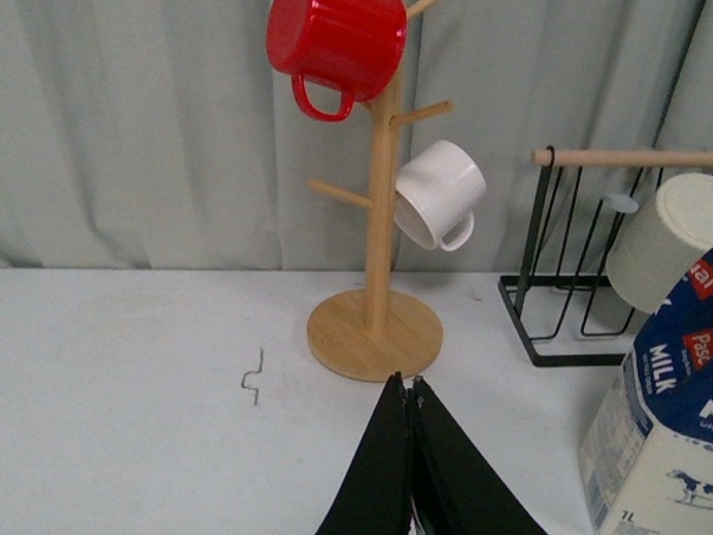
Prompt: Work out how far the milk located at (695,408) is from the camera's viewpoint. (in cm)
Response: Approx. 27.9 centimetres

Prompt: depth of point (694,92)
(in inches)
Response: Approx. 19.8 inches

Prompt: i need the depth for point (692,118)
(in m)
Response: Approx. 0.517 metres

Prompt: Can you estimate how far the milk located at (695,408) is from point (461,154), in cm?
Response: Approx. 25.7 centimetres

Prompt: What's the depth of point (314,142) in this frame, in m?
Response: Approx. 0.502 metres

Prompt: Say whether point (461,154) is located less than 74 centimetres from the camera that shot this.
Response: Yes

